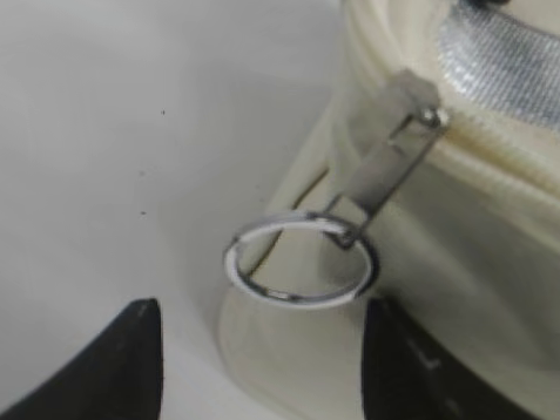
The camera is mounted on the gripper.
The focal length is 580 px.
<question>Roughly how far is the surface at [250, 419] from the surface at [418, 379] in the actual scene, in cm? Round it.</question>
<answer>roughly 11 cm</answer>
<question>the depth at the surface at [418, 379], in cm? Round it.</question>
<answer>roughly 9 cm</answer>
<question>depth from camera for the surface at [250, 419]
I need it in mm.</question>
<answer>roughly 190 mm</answer>
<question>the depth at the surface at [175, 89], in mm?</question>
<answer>roughly 260 mm</answer>
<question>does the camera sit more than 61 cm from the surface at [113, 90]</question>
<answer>nope</answer>
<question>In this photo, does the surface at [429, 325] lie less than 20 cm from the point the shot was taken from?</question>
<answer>yep</answer>
